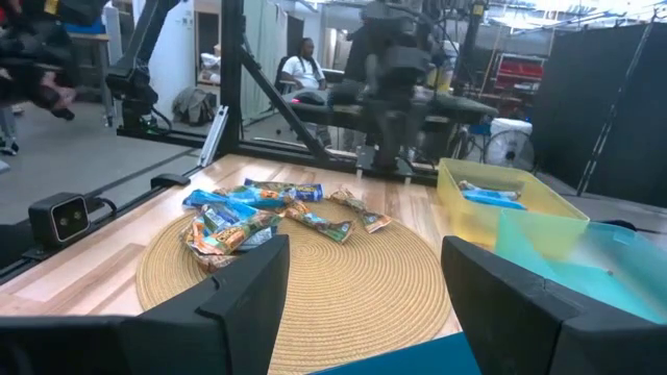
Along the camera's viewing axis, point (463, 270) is 9cm out.
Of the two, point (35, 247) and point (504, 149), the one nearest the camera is point (35, 247).
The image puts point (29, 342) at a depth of 3cm.
